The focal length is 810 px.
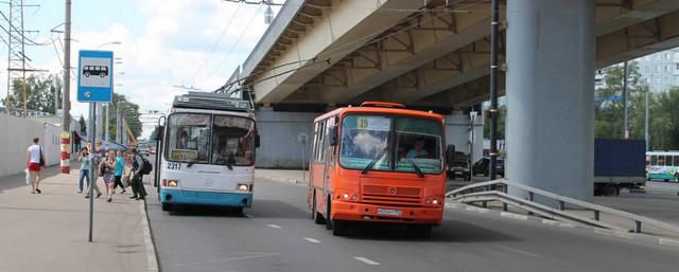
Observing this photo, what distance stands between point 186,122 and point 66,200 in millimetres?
5114

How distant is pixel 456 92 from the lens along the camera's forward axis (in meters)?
60.2

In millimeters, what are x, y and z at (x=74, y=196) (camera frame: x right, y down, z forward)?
(-7930, 1812, 24156)

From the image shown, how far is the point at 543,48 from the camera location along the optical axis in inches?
883

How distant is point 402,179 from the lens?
49.9 ft

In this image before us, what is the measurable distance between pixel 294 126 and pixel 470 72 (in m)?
27.1

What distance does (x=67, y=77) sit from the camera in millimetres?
36844

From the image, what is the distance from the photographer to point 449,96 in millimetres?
61812

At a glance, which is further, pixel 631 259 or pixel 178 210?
pixel 178 210

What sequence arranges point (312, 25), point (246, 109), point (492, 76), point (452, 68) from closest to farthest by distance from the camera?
point (246, 109) → point (492, 76) → point (312, 25) → point (452, 68)

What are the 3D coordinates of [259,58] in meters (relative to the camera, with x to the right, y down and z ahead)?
(-4.69, -4.53, 47.19)

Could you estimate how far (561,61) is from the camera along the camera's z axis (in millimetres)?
22469

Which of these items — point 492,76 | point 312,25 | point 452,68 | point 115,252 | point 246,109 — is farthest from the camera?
point 452,68

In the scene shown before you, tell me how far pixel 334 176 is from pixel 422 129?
193 cm

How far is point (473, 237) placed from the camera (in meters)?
16.3

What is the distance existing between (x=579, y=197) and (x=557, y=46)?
14.1 feet

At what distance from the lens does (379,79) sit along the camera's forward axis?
43.6 metres

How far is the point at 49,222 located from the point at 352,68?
27.1m

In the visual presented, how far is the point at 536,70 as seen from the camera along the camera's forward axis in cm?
2244

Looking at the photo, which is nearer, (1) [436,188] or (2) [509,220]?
(1) [436,188]

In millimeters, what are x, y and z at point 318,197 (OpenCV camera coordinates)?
(-467, 1390, 18219)

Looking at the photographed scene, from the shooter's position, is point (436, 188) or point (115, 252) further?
point (436, 188)

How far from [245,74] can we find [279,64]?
11.4 meters
